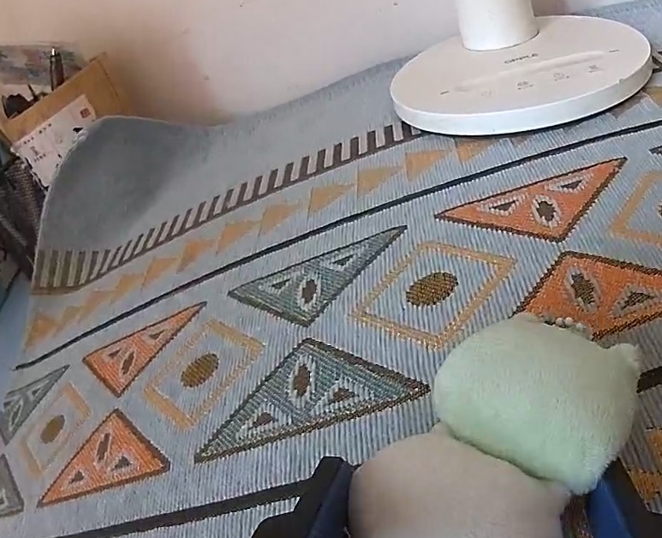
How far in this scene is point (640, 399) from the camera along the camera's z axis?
0.393ft

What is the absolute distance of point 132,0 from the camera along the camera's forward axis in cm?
35.3

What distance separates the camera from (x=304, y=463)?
0.154 meters

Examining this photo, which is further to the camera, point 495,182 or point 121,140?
point 121,140

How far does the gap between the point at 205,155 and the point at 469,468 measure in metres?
0.342

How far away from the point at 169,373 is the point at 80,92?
0.221 metres

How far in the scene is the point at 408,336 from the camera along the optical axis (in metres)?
0.174

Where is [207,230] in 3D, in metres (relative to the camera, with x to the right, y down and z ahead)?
(-0.073, -0.023, 0.302)

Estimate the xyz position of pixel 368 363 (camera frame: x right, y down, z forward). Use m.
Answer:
(0.012, 0.031, 0.173)

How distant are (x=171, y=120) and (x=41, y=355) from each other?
0.700ft

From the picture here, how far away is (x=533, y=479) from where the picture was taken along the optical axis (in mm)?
98

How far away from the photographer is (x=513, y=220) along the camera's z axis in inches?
7.73

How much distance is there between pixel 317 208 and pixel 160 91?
0.224m

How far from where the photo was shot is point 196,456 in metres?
0.177

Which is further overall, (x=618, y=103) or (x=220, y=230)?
(x=220, y=230)

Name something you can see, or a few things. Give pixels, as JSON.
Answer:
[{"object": "mesh pen holder", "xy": [10, 199]}]

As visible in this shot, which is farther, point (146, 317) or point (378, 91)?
point (378, 91)

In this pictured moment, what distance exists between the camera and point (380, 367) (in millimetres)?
169
